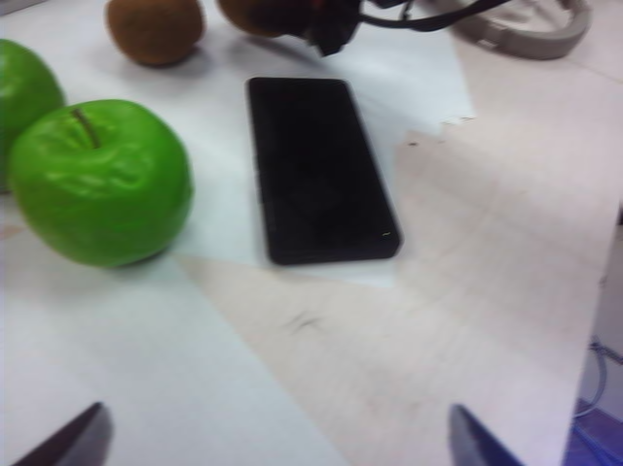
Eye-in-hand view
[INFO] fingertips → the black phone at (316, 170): 21 centimetres.
